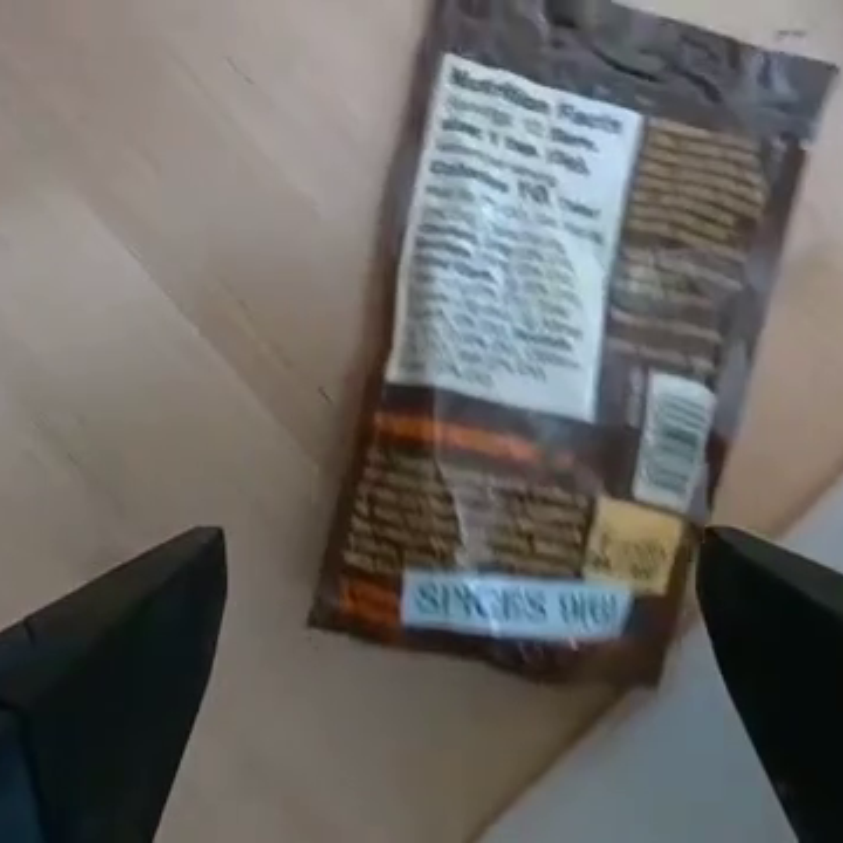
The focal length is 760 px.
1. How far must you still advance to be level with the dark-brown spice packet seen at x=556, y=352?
48 mm more.
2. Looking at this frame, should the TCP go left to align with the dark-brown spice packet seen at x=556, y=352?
No.
